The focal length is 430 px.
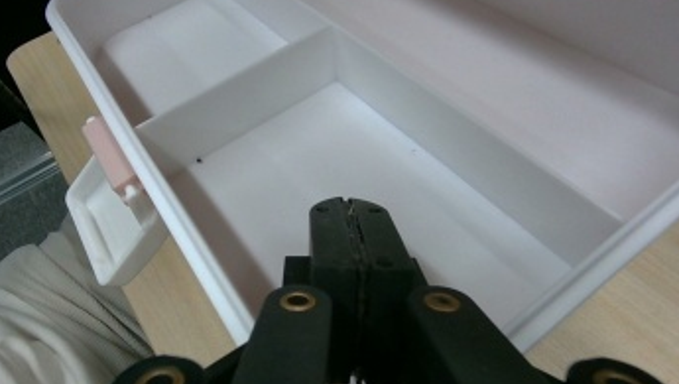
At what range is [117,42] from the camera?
0.659 feet

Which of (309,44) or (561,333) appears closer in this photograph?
(309,44)

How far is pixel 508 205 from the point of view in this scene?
104 millimetres

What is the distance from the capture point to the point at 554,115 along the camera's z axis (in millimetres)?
152

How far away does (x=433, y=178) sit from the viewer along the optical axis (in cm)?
11.8

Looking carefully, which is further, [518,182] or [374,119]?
[374,119]

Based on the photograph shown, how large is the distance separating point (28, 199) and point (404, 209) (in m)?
1.248

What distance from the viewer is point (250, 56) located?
0.186 metres

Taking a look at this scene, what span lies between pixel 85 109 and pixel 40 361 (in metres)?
0.194

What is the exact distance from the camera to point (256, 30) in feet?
0.644

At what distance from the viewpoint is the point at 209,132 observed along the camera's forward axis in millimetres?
142

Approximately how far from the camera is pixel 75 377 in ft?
0.790

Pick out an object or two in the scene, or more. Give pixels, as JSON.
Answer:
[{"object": "dividing wall", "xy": [237, 79]}]

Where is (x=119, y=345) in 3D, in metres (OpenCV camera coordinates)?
(-0.157, 0.109, 0.289)

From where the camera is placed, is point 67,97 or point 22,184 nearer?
point 67,97

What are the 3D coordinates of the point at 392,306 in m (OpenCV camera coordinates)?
(0.009, 0.019, 0.072)

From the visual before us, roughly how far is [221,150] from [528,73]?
4.56 inches
